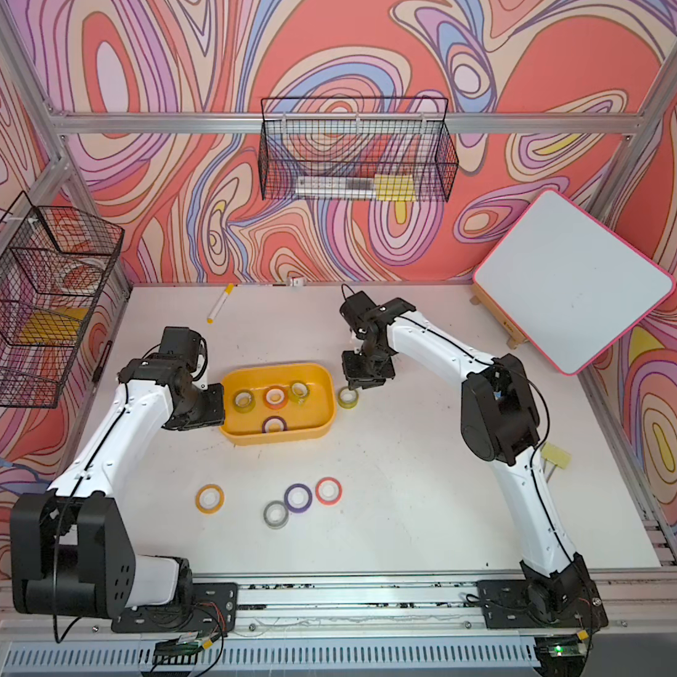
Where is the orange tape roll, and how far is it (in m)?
(210, 498), 0.868 m
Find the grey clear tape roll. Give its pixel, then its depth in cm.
(275, 514), 84.5 cm
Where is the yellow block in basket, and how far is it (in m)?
(46, 327), 0.730 m
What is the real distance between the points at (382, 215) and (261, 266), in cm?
34.9
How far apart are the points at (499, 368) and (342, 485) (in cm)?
41.6
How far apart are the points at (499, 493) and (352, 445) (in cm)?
33.2
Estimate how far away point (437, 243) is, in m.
1.17
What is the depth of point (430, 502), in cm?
86.4
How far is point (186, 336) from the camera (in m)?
0.70
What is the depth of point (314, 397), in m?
1.00
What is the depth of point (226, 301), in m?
1.19
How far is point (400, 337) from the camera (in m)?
0.72
